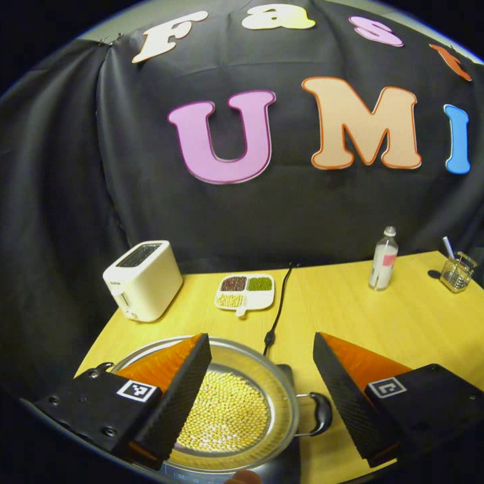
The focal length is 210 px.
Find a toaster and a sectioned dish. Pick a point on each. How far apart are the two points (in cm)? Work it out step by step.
Toaster: at (142, 279), depth ≈ 43.6 cm
Sectioned dish: at (245, 292), depth ≈ 55.8 cm
Offset in the image plane ≈ 23.5 cm
Depth offset = 55.8 - 43.6 = 12.2 cm
Distance = sqrt(offset in the image plane^2 + depth offset^2) = sqrt(23.5^2 + 12.2^2) = 26.5 cm
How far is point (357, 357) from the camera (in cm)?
9.6
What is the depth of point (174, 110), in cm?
47.9
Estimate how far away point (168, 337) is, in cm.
42.7
